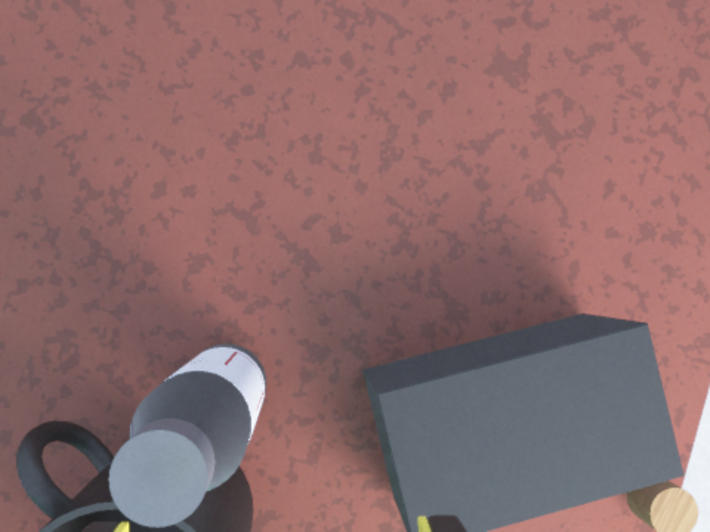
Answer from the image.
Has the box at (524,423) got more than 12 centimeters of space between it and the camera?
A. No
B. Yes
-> B.
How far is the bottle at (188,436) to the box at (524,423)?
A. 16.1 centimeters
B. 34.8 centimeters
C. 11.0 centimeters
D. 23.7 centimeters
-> A.
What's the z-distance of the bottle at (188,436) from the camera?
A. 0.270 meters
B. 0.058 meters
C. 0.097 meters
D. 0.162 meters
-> D.
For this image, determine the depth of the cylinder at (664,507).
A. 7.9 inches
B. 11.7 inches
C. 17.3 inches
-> B.
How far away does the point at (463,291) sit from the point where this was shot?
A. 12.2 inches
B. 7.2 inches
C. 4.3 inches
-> A.
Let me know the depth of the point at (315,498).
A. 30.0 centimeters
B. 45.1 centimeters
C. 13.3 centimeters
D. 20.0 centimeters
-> A.
